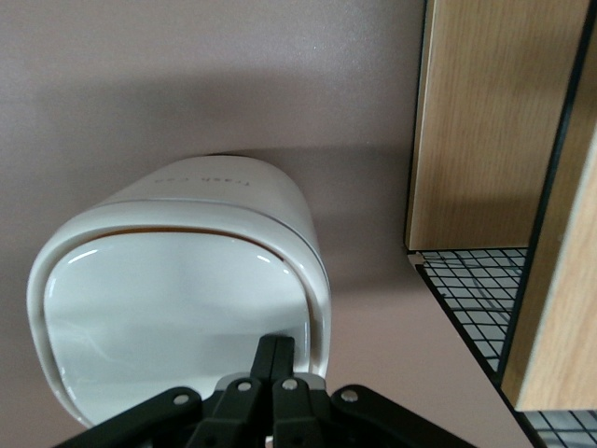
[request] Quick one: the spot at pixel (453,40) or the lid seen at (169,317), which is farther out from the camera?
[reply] spot at pixel (453,40)
